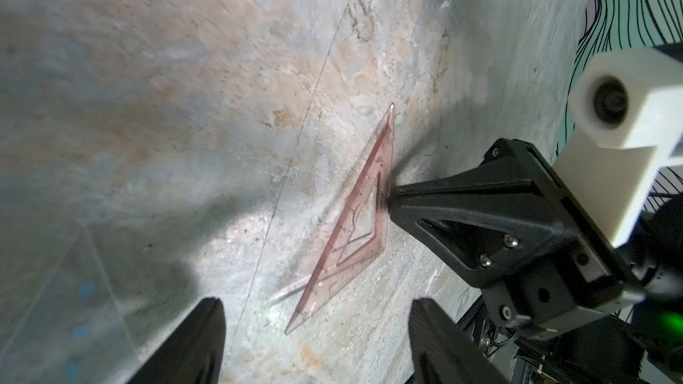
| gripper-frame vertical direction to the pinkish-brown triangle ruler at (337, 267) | down |
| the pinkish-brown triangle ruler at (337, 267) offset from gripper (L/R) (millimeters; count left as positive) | -11 |
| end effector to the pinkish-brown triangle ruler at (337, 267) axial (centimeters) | 5 |
